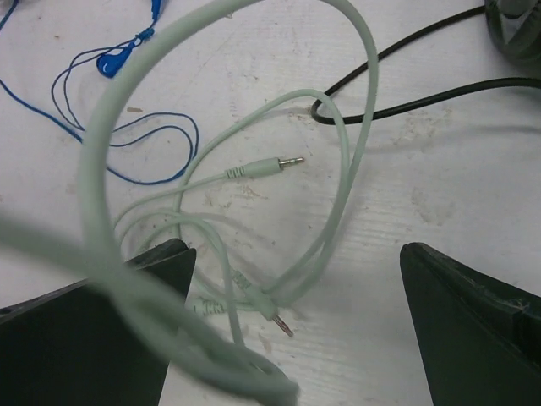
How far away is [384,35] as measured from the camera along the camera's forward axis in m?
0.22

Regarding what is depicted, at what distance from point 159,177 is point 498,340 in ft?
0.73

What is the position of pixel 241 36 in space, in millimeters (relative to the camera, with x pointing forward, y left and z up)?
(250, 19, 112)

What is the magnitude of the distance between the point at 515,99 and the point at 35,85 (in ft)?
1.10

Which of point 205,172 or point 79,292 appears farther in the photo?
point 205,172

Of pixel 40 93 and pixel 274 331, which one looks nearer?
pixel 274 331

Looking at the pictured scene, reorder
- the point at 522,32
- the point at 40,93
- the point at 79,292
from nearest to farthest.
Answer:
1. the point at 79,292
2. the point at 522,32
3. the point at 40,93

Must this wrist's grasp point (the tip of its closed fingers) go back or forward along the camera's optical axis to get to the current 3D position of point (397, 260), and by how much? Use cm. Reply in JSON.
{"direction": "forward", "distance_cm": 5.1}

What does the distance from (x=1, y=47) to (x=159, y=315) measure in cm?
30.7

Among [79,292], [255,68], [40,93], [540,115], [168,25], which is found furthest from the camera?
[40,93]

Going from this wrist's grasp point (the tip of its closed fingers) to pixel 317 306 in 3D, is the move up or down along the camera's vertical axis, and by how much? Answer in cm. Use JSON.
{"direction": "down", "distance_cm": 4.2}

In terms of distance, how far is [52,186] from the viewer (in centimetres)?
27.7

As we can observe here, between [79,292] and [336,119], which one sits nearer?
[79,292]

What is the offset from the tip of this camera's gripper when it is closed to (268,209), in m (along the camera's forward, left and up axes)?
(0.078, 0.011, 0.014)

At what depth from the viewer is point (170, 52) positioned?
0.866 feet

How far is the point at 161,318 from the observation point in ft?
0.41

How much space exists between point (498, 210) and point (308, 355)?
133 millimetres

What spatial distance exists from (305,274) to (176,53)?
17.7 centimetres

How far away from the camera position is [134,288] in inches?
4.12

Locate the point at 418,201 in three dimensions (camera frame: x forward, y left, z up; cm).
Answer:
(20.1, -8.4, 0.1)

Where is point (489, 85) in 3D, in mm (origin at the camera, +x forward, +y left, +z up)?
(197, -124, 67)

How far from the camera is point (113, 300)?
94 mm

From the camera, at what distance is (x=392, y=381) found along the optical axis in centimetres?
19.3

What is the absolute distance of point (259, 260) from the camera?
22.4cm

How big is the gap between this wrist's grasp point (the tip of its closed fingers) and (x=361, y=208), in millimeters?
76

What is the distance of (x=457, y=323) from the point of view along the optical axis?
9.4 cm

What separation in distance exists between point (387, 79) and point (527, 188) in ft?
0.33
